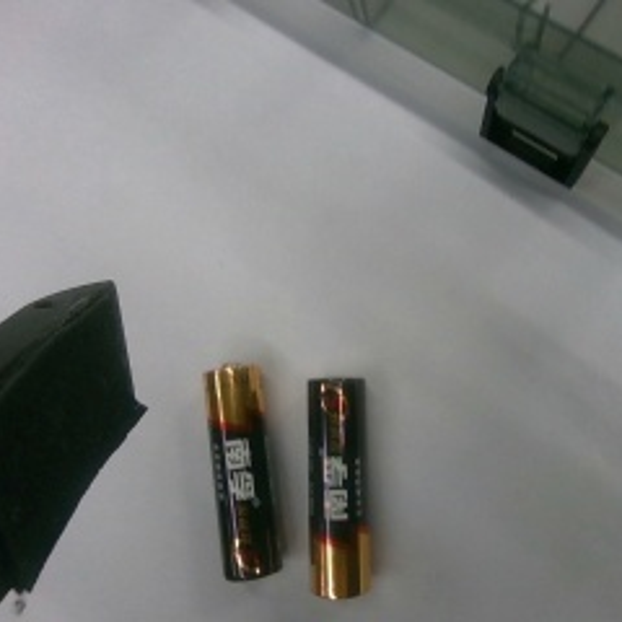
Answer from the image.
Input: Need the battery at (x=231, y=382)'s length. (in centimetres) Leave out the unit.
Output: 5
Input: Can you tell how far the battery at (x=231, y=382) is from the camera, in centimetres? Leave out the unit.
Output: 14
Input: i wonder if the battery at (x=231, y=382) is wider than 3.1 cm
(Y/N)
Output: N
